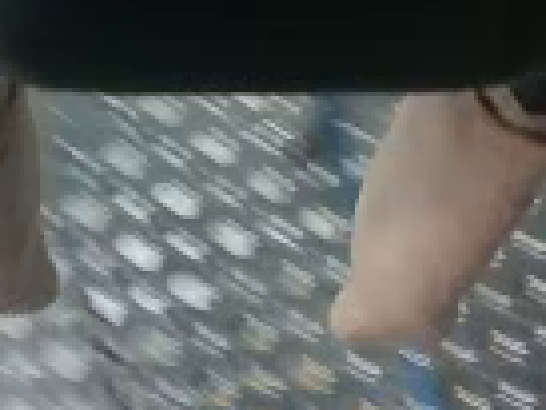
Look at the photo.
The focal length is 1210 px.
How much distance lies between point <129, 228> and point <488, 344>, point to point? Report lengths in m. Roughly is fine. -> The vector from point <129, 228> to point <488, 344> has a length of 0.11 m.
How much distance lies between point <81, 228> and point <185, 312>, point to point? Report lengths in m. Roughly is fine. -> The vector from point <81, 228> to point <185, 312> has a length of 0.04 m.
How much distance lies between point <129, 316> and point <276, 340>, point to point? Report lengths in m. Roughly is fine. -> The vector from point <129, 316> to point <276, 340> has a length of 0.04 m.
